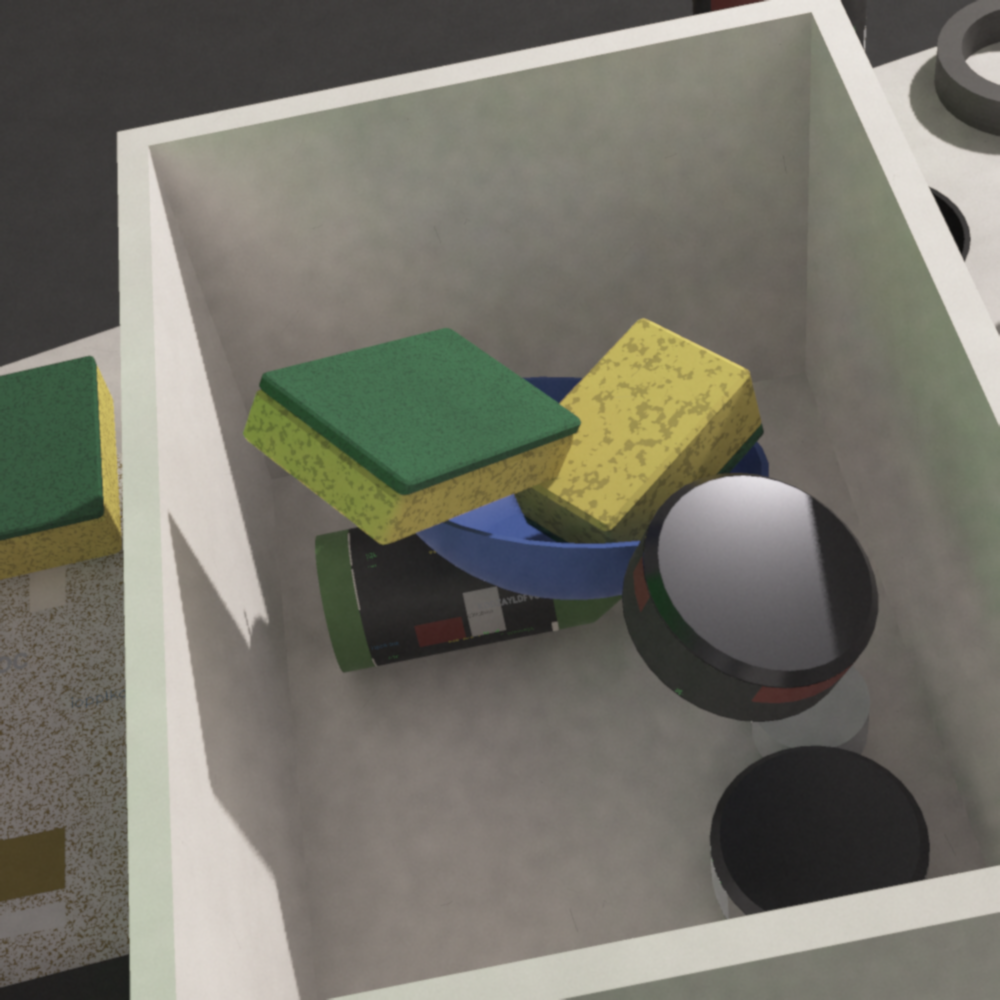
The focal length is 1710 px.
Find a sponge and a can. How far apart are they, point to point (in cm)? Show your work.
Sponge: at (409, 431), depth ≈ 58.0 cm
Can: at (749, 597), depth ≈ 57.8 cm
Difference across the image ≈ 12.8 cm
Depth difference = 58.0 − 57.8 = 0.2 cm
Total distance = √(difference across the image² + depth difference²) = √(12.8² + 0.2²) = 12.8 cm
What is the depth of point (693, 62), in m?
0.704
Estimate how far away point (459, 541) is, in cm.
63.7
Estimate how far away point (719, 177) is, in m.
0.754
